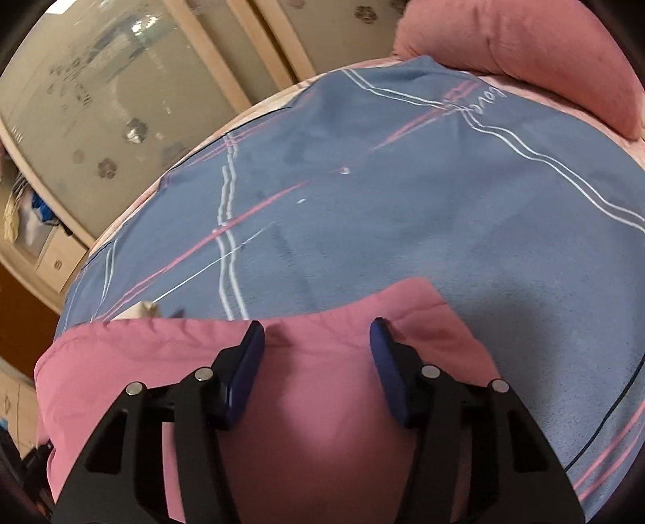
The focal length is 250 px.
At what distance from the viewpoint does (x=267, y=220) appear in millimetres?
220

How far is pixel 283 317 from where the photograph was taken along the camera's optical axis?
15.0 centimetres

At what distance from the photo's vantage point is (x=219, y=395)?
71mm

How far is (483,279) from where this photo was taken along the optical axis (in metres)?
0.111

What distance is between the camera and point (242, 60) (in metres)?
0.507

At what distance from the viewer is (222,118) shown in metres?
0.597

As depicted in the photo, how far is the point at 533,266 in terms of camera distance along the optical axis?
100 millimetres

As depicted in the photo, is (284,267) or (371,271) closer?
(371,271)

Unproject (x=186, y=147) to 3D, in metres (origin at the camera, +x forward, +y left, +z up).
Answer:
(0.614, 0.398, 0.348)

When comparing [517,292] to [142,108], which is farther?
[142,108]

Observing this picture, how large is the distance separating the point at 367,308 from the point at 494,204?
0.365 ft

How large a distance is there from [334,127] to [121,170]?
0.707 metres

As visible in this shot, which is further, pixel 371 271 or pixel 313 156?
pixel 313 156

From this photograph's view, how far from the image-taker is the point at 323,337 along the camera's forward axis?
0.126 meters

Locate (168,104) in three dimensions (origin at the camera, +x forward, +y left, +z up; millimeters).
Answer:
(502, 425, 450)

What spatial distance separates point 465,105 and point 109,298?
21.94 inches

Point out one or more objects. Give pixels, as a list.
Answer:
- pink garment (315, 403)

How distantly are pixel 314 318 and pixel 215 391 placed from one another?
7.3 cm
